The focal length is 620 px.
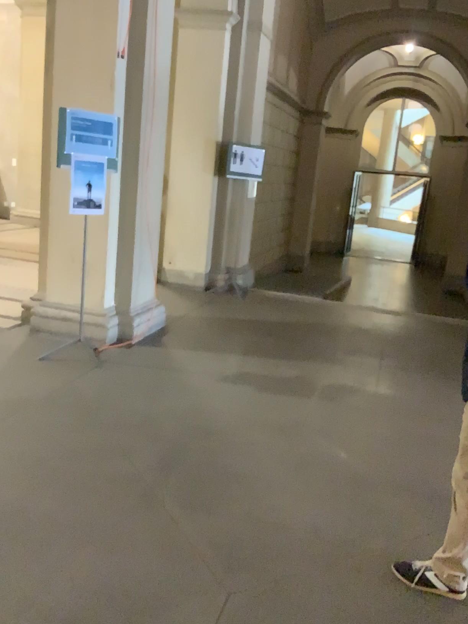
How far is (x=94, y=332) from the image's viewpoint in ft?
16.3

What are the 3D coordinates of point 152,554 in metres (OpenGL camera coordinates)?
(-0.33, -0.96, -2.49)

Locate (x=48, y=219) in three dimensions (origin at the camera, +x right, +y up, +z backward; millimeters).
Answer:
(-1382, 686, -4604)

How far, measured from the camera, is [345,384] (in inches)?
184

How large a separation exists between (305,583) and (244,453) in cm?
108

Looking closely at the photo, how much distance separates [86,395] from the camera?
4005 mm

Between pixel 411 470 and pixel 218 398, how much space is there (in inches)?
53.5

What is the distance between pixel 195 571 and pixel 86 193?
2.90m

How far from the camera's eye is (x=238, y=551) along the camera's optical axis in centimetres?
257

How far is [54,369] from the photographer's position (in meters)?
4.39

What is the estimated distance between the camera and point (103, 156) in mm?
4497

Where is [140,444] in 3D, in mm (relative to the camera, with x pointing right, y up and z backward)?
(-511, -728, -3413)

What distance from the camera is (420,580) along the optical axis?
2471mm

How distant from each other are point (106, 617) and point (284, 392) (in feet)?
8.10

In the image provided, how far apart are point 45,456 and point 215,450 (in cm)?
90

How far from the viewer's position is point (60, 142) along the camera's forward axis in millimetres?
4288

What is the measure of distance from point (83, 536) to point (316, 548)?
972 mm

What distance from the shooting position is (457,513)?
2.30 meters
